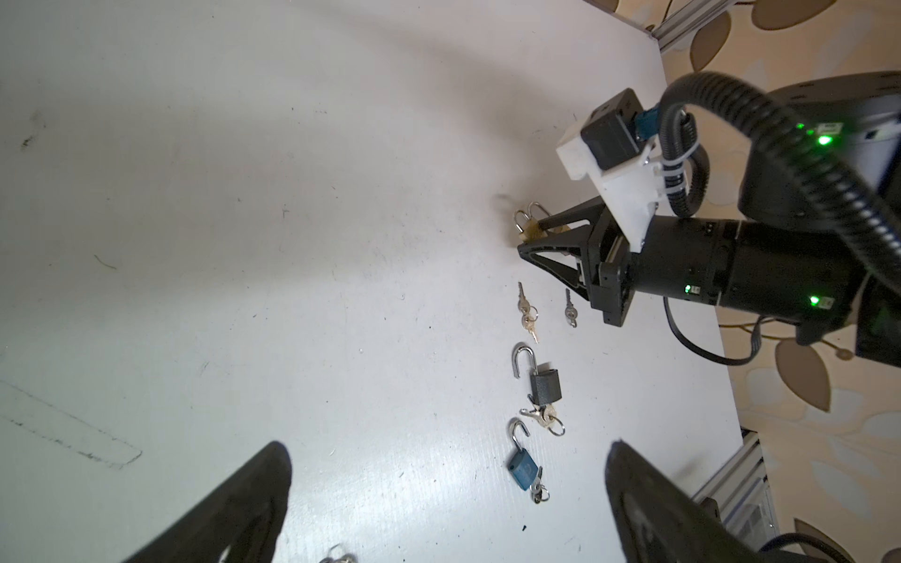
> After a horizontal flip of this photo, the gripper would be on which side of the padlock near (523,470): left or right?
right
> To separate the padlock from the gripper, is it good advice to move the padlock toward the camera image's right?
yes
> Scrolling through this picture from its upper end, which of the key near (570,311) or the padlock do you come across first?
the key
